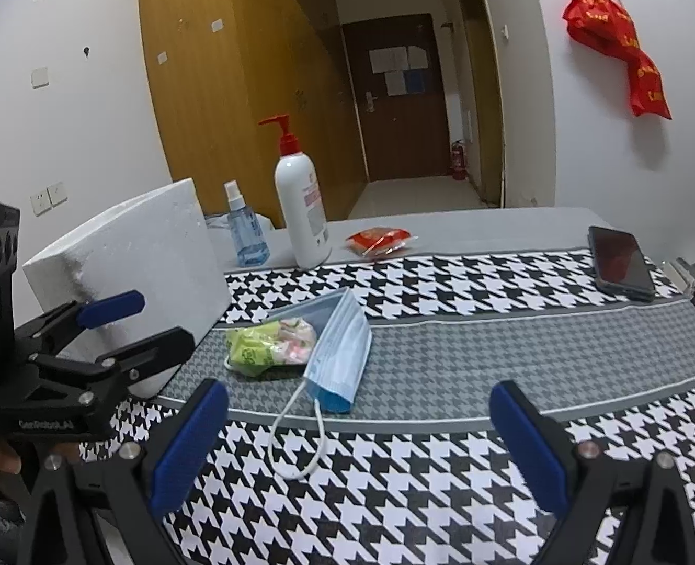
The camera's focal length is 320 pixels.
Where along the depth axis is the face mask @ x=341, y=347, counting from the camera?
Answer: 23.2 cm
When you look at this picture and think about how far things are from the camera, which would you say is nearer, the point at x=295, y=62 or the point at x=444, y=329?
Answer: the point at x=444, y=329
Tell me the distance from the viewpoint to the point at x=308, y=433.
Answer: 20.4 cm
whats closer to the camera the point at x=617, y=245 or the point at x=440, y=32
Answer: the point at x=617, y=245
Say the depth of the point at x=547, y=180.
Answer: 114.3 cm
